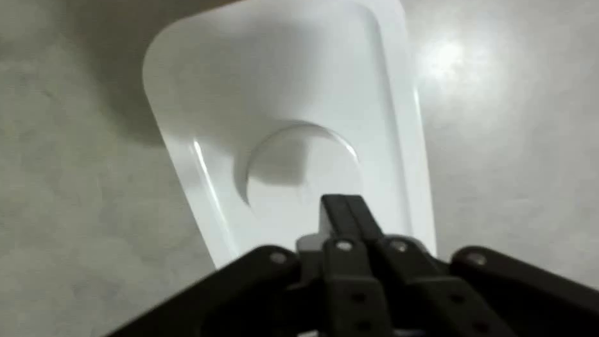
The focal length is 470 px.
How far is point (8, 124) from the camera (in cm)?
37.3
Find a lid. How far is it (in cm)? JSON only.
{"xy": [268, 81], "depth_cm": 18.2}
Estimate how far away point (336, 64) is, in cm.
17.8
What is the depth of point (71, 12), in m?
0.333
